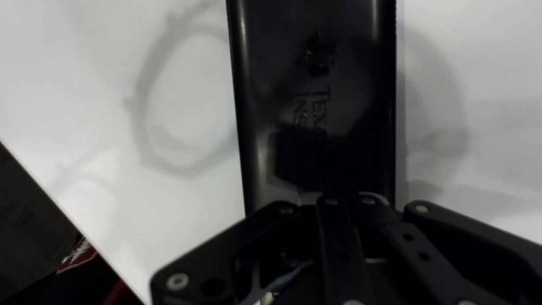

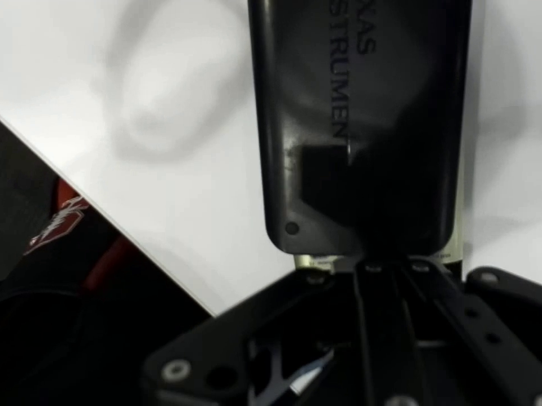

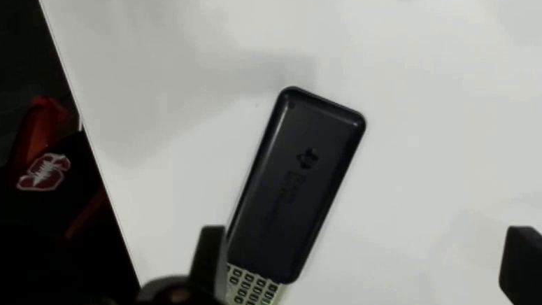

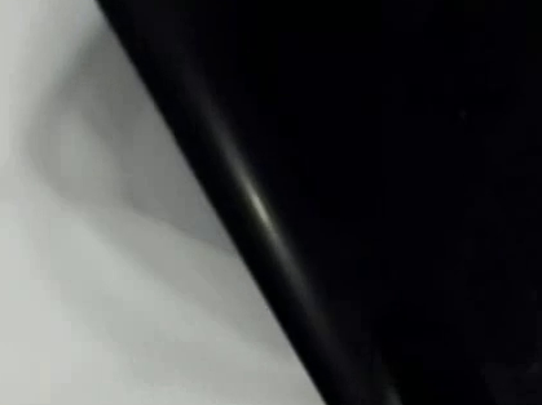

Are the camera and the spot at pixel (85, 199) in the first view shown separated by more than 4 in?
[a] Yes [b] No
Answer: [a] Yes
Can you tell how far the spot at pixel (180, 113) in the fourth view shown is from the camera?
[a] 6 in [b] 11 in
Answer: [a] 6 in
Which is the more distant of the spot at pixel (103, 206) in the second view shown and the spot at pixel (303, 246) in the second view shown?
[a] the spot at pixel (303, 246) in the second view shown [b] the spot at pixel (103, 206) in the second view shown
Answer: [b] the spot at pixel (103, 206) in the second view shown
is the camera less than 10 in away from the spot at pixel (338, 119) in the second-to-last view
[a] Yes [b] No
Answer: [b] No
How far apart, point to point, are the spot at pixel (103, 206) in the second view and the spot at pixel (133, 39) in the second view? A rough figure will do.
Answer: 3 in
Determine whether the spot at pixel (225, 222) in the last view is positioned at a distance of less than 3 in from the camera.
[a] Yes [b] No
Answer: [b] No
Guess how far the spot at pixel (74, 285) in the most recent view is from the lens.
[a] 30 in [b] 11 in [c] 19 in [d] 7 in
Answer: [d] 7 in
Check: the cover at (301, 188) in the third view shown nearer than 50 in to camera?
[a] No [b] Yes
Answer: [b] Yes
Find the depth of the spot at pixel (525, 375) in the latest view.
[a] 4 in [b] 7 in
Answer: [b] 7 in
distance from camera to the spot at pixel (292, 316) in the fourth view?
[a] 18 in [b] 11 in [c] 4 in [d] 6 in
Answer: [d] 6 in
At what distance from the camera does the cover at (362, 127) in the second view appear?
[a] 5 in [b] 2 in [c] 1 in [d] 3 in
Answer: [a] 5 in
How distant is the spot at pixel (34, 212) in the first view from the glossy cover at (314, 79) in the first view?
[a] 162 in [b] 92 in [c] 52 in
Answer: [c] 52 in
